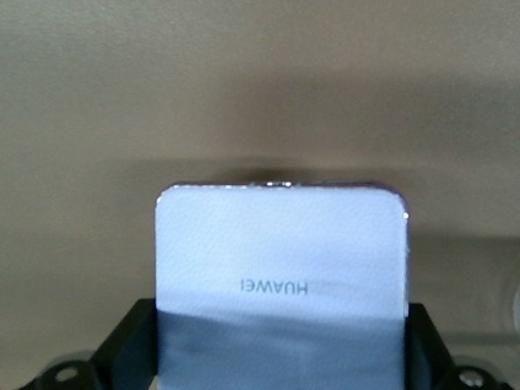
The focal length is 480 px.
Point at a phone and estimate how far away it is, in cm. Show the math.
Pixel: (282, 276)
Opposite edges: (157, 310), (406, 310)
Size in the image = 406 - 157 = 249 px
Actual size ≈ 7.3 cm
Distance from the camera = focal length · actual size / size in the image = 480 · 7.3 / 249 = 14.1 cm
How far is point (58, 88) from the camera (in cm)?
17.4
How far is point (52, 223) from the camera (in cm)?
18.4
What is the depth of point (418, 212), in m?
0.192
